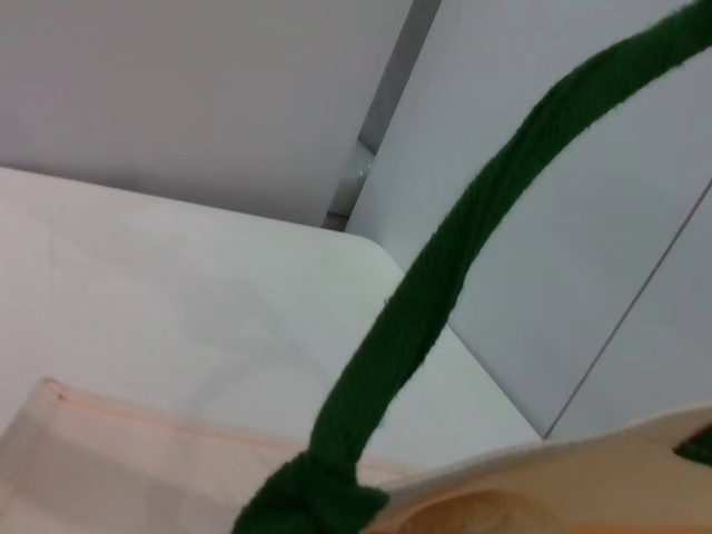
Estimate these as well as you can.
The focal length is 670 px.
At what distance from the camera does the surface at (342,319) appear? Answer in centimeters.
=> 60 cm
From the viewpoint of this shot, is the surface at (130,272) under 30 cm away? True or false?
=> False
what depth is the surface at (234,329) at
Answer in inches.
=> 20 in
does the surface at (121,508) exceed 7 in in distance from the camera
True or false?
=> True
